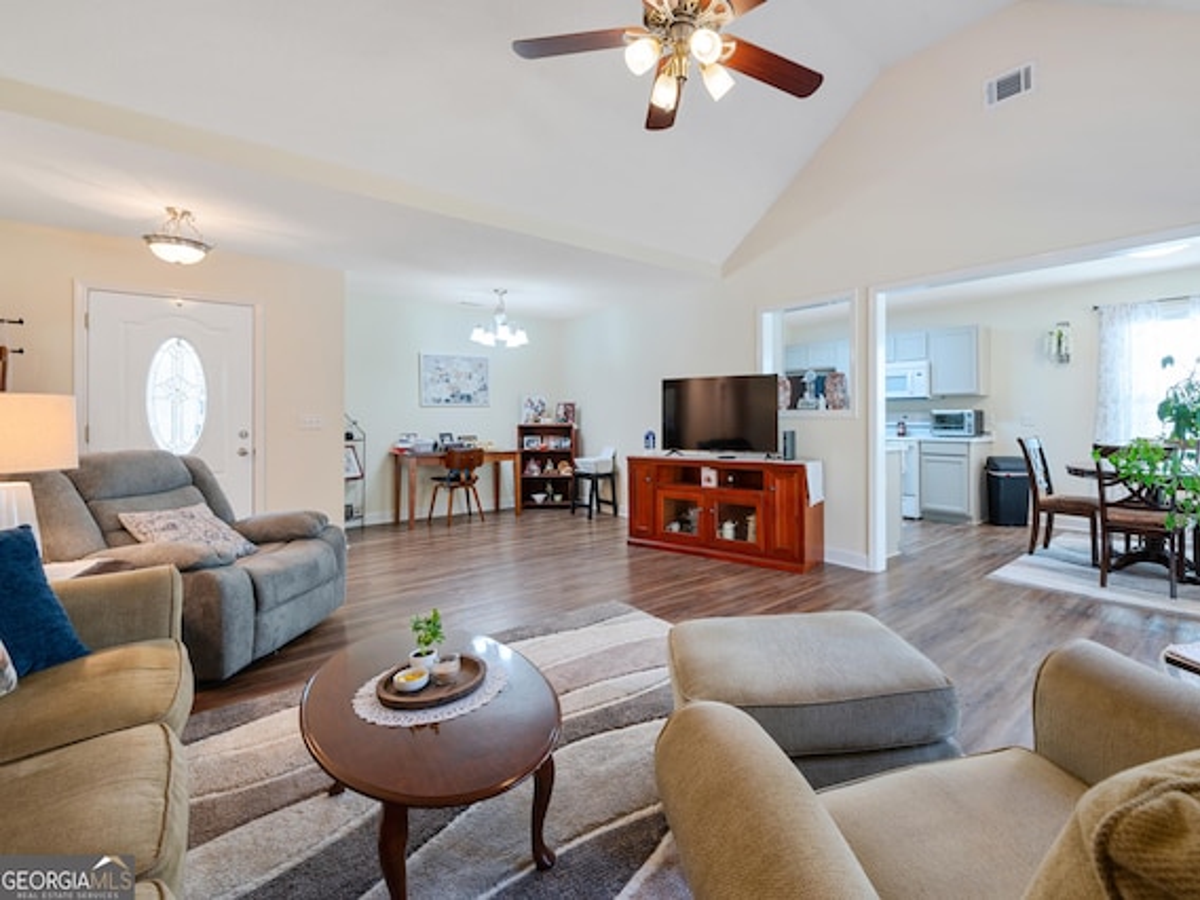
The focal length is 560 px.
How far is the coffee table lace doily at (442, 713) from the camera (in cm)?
139.7
